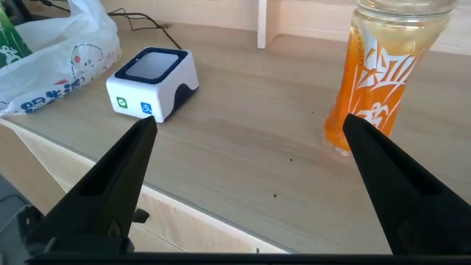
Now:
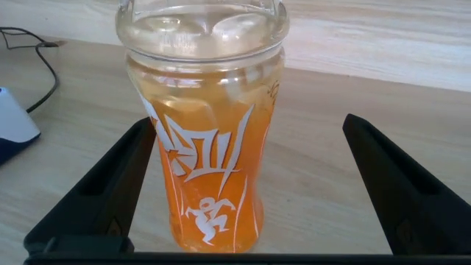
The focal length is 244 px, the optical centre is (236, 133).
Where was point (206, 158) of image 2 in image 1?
[391, 74]
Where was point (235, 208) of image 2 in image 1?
[387, 113]
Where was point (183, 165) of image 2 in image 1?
[375, 79]
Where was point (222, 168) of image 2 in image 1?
[397, 81]
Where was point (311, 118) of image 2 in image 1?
hidden
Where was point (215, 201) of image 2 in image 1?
[381, 106]
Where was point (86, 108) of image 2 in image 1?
[217, 72]
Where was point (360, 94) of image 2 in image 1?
[441, 66]
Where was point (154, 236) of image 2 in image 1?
[306, 145]
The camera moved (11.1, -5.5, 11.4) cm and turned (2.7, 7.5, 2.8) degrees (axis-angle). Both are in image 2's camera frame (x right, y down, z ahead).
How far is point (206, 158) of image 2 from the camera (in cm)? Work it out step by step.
In image 1: (391, 74)
Lens distortion: small
With the camera's turn undone = (391, 74) rotated by (-2.7, -7.5, -2.8) degrees = (346, 83)
Parallax in x = 346 - 206 = 140 px
Pixels from centre = 346 - 236 = 110 px
Depth = (focal length · move right - pixels from centre · move ahead) / parallax = (244 · 11.1 - 110 · 11.4) / 140 = (2708.4 - 1254) / 140 = 1454.4 / 140 = 10.4 cm
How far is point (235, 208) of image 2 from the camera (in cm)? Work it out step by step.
In image 1: (387, 113)
Lens distortion: small
With the camera's turn undone = (387, 113) rotated by (-2.7, -7.5, -2.8) degrees = (345, 119)
Parallax in x = 345 - 235 = 110 px
Pixels from centre = 345 - 236 = 109 px
Depth = (focal length · move right - pixels from centre · move ahead) / parallax = (244 · 11.1 - 109 · 11.4) / 110 = (2708.4 - 1242.6) / 110 = 1465.8 / 110 = 13.3 cm
